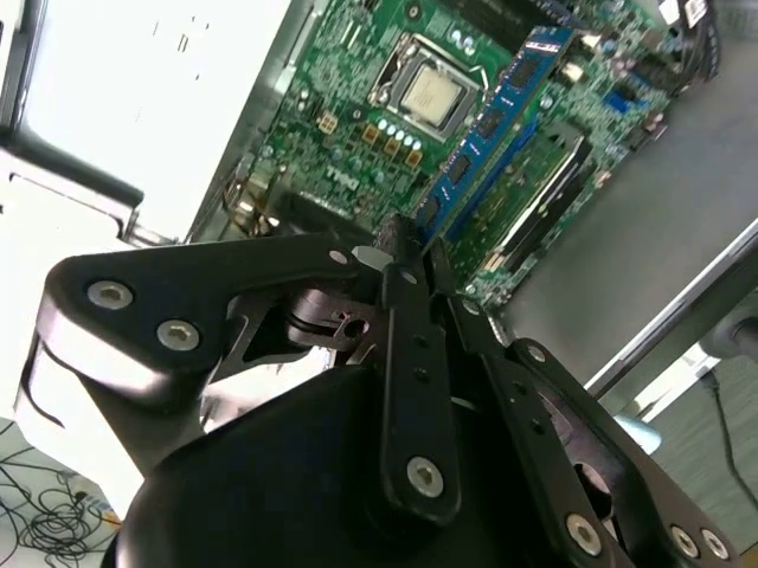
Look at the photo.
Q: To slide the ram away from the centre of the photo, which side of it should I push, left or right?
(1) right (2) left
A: 2
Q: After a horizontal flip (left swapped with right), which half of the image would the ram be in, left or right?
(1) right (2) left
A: 2
